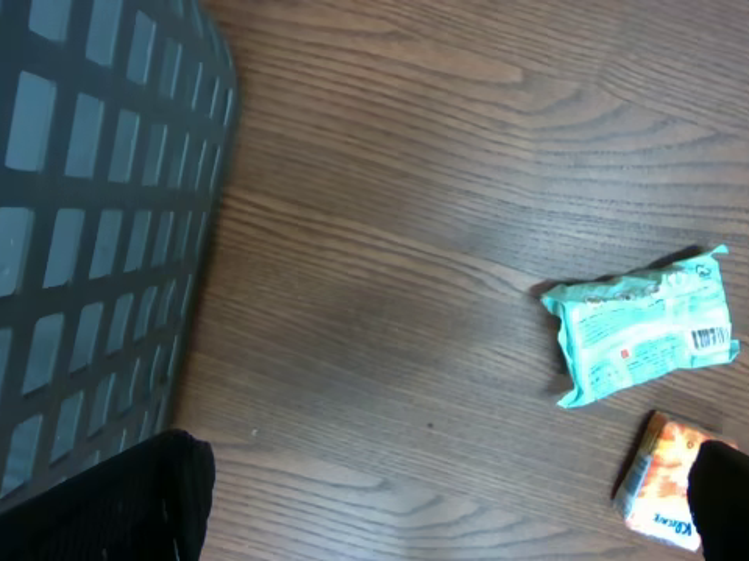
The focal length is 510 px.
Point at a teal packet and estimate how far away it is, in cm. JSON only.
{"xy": [646, 324], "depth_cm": 31.1}
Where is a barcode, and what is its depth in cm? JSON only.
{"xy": [709, 337], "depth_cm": 31.9}
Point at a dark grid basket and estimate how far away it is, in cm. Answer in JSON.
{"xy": [95, 98], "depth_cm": 16.0}
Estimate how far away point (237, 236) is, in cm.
32.6
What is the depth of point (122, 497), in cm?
7.3
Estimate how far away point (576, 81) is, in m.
0.321
